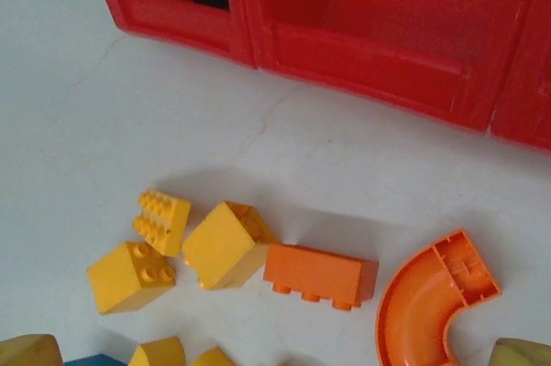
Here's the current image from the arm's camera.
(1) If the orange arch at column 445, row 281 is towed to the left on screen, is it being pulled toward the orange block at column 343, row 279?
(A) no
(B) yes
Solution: B
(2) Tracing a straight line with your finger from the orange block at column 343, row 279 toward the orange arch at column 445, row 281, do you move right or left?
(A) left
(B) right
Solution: B
